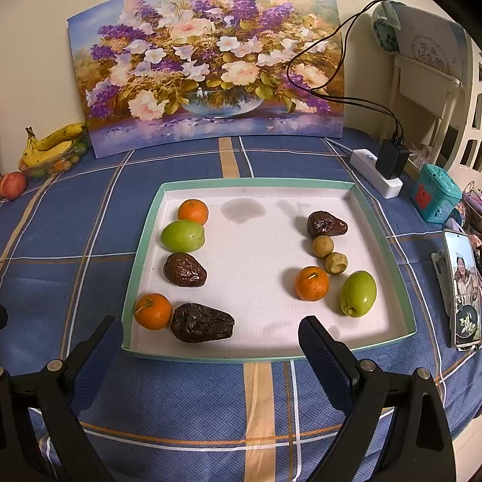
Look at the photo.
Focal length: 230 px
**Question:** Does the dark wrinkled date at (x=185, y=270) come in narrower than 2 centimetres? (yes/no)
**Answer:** no

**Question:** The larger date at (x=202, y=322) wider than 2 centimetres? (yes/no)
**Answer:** yes

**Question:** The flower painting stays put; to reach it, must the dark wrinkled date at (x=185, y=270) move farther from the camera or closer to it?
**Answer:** farther

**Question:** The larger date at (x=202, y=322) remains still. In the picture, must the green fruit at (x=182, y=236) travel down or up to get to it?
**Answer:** down

